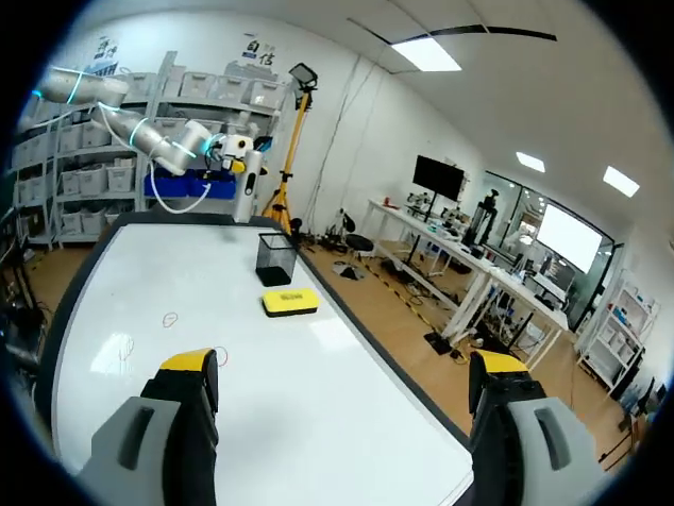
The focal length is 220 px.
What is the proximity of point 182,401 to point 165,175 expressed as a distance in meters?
2.081

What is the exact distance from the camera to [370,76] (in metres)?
2.271

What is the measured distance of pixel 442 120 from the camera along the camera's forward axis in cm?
322.7

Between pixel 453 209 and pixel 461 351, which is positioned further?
pixel 453 209

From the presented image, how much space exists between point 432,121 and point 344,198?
2.159 metres

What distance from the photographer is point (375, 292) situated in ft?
7.152

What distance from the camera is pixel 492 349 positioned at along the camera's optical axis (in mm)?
1655

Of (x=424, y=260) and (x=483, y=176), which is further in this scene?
(x=483, y=176)

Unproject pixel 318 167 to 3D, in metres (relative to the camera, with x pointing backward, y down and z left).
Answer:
(-2.587, -1.041, 0.231)

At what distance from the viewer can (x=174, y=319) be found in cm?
30.1

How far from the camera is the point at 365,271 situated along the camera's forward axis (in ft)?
8.383

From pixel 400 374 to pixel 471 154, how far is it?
17.416 feet

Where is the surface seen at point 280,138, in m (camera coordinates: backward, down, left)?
(-2.137, -1.229, 0.617)

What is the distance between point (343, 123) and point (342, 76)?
66.0 cm

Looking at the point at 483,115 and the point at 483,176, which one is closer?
the point at 483,115

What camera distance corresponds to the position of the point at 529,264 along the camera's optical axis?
6.289ft

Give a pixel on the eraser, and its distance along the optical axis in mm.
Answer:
(290, 301), 418 mm

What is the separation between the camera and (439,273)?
3142 millimetres
